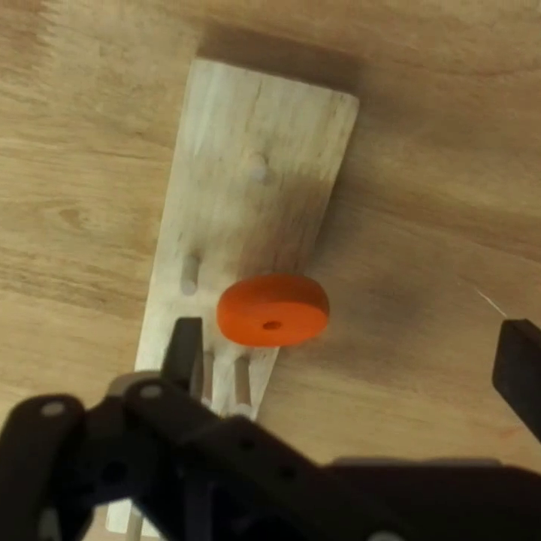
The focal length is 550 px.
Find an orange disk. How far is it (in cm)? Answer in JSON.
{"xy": [274, 305], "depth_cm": 17.0}
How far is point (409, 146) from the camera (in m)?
0.191
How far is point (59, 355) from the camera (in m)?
0.225
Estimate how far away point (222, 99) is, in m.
0.169
